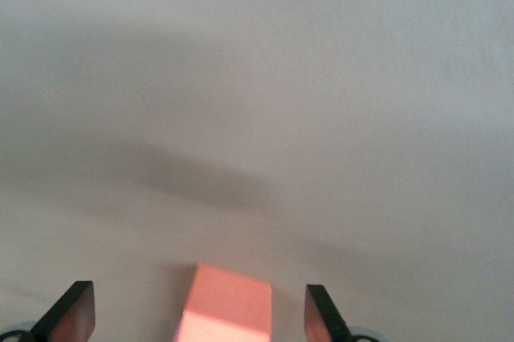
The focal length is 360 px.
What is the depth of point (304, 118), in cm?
24.2
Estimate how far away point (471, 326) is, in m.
0.28
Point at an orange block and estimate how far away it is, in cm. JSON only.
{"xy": [225, 328], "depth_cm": 23.8}
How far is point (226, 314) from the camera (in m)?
0.25
